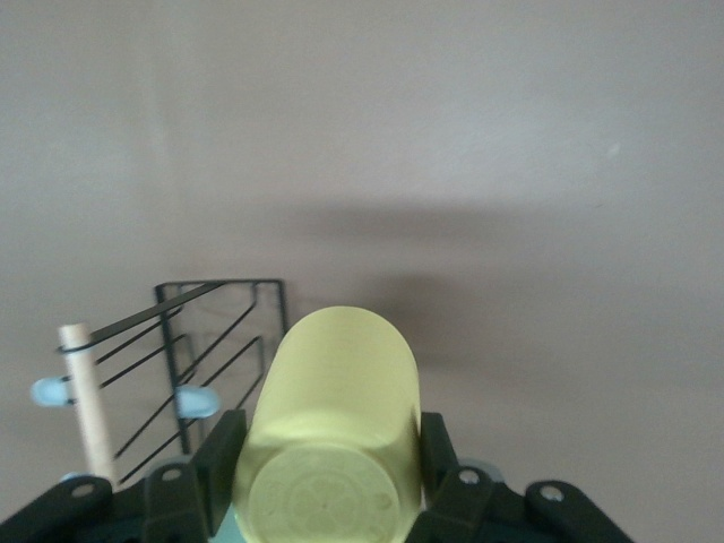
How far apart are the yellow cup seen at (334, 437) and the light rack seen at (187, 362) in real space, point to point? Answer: Roughly 369mm.
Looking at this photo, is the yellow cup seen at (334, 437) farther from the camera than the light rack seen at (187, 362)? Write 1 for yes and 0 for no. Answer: 0
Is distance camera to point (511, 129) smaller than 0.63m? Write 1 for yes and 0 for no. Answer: 1
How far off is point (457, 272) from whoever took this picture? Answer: Somewhere near 376mm.
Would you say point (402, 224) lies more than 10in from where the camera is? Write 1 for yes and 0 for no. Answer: 1
